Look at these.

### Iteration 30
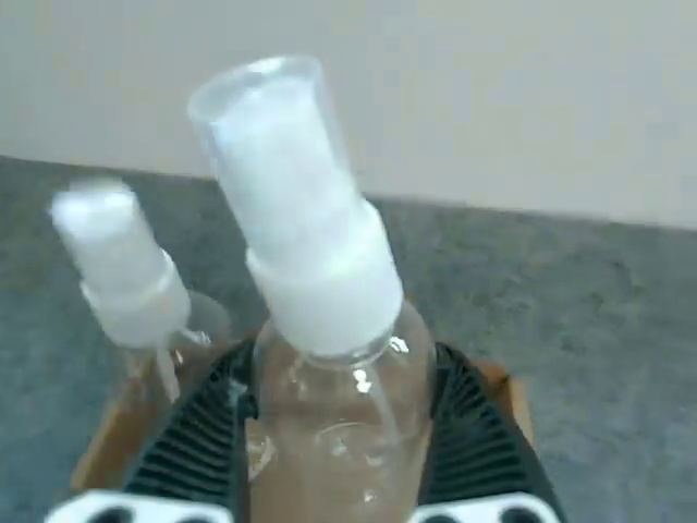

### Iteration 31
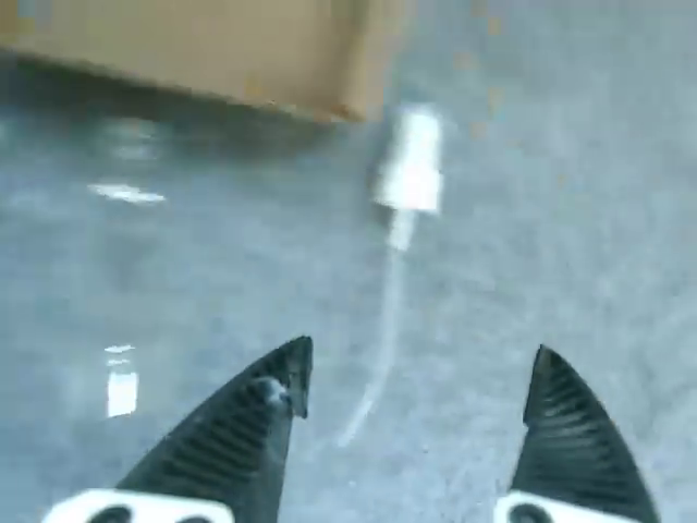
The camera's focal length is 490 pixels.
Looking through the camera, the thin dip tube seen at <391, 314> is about 21.5 cm away.
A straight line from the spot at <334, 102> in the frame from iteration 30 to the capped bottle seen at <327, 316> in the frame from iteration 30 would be 21.4 cm long.
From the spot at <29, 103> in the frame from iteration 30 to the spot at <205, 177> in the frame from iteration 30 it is 11.9 cm.
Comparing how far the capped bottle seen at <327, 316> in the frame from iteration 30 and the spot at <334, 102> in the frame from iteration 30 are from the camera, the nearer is the capped bottle seen at <327, 316> in the frame from iteration 30.
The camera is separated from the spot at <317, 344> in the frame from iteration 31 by 21.6 cm.
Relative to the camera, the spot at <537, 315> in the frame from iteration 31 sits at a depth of 21.9 cm.
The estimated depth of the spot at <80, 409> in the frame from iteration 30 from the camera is 22.7 cm.
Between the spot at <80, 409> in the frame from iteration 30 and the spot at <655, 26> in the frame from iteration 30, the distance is 31.9 cm.
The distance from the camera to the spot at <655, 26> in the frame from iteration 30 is 22.7 cm.
